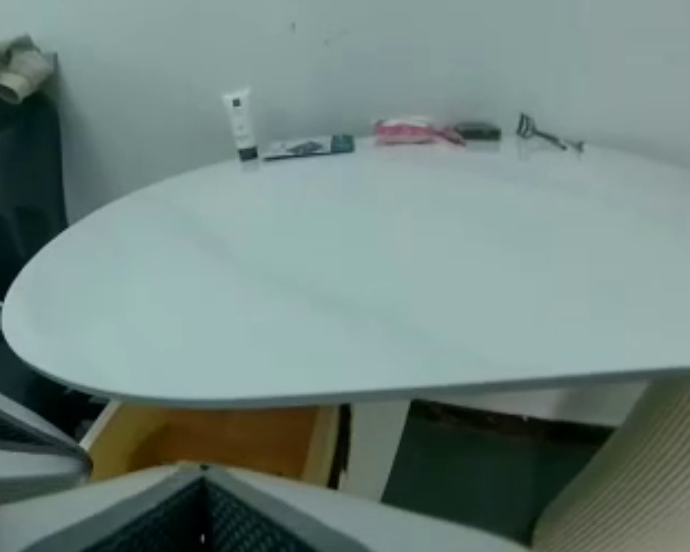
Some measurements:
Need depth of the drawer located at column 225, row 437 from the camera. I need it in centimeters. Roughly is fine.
34
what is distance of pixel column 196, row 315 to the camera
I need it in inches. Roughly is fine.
7
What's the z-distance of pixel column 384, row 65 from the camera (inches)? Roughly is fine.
22
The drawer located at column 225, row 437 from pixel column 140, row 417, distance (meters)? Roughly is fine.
0.10
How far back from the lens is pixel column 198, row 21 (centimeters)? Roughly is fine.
53
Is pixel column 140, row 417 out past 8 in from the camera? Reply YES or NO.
YES.
